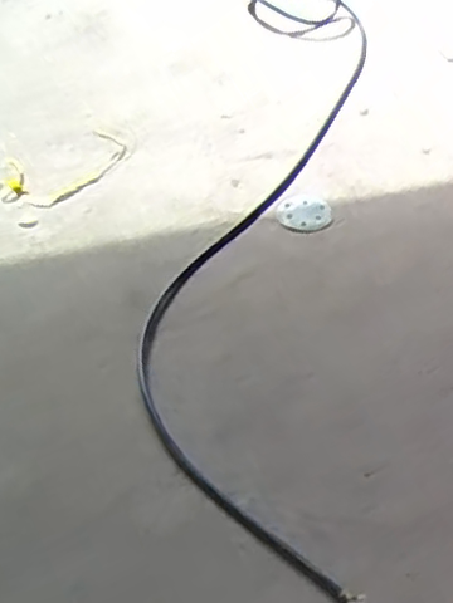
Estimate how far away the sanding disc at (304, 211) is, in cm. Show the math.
Edges: (275, 213), (332, 213)
Actual size ≈ 11.6 cm
Size in pixels = 332 - 275 = 57 px
Focal length ≈ 770 px
Distance = focal length * actual size / size in pixels = 770 * 11.6 / 57 = 156.7 cm
